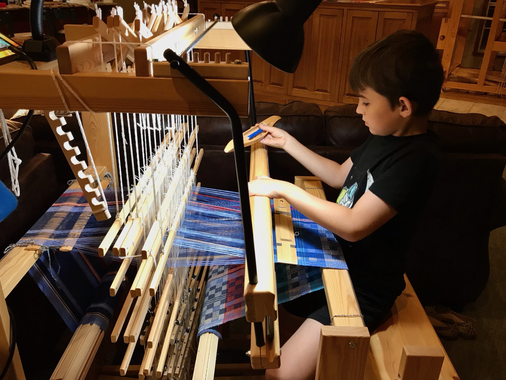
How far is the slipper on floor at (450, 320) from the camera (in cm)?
196.3
